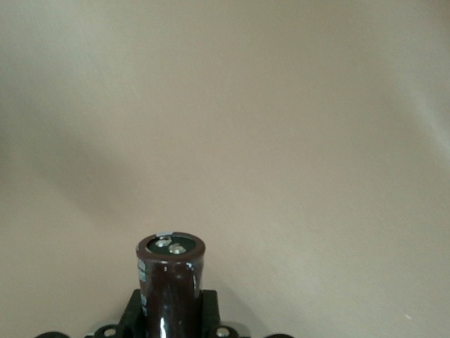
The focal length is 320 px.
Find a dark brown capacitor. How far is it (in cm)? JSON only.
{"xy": [170, 257], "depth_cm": 12.9}
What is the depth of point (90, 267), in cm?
29.8
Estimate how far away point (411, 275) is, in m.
0.332
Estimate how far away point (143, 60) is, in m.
0.281
